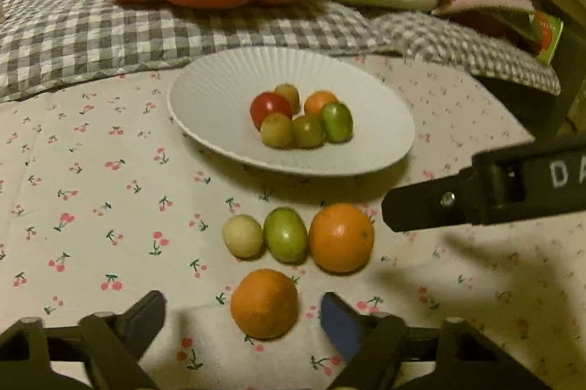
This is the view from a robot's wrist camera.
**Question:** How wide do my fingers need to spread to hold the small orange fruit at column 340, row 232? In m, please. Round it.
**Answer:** 0.04 metres

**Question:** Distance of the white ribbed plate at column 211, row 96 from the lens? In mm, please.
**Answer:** 291 millimetres

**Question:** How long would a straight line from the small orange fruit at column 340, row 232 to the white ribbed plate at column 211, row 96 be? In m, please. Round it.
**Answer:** 0.18 metres

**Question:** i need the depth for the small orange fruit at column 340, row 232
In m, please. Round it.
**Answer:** 0.19 metres

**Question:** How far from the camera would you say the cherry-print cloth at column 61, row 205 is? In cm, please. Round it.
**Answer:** 23 centimetres

